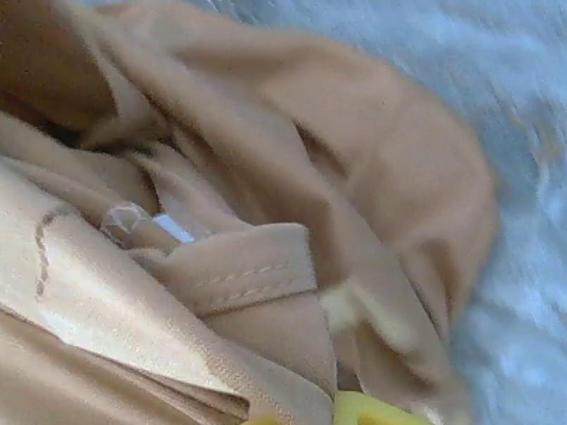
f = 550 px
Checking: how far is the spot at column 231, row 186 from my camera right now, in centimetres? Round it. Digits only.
21
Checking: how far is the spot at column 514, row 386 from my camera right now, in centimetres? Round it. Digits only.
20
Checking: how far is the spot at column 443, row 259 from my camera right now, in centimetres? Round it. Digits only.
21
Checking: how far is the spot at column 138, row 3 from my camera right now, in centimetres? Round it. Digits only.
30
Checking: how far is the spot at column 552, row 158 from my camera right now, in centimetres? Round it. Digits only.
22
